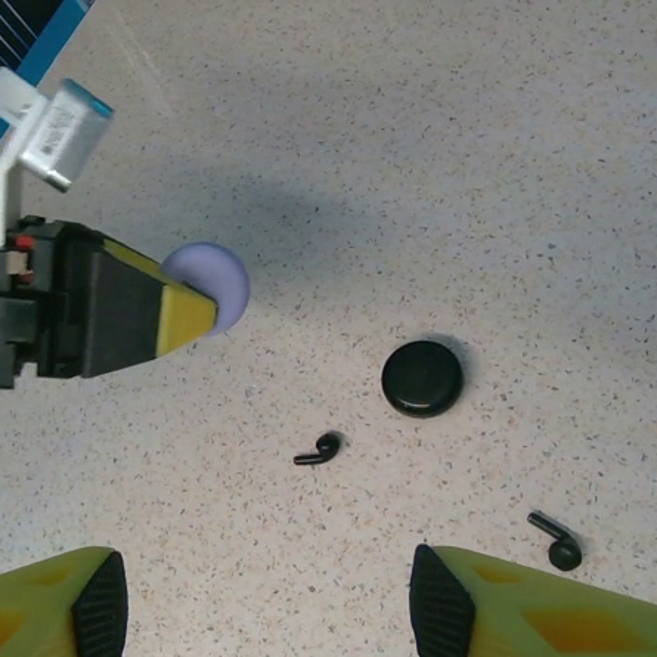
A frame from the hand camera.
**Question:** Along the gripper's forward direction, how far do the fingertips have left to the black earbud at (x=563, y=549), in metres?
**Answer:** 0.155

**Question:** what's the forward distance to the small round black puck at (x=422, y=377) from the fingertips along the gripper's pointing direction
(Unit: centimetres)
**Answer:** 24.0

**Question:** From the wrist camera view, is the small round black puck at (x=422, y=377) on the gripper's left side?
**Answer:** no

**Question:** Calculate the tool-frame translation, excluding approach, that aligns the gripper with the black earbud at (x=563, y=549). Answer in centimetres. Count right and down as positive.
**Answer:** +15.5, +14.6

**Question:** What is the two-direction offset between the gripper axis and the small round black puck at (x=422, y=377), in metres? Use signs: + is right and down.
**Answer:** +0.096, +0.091

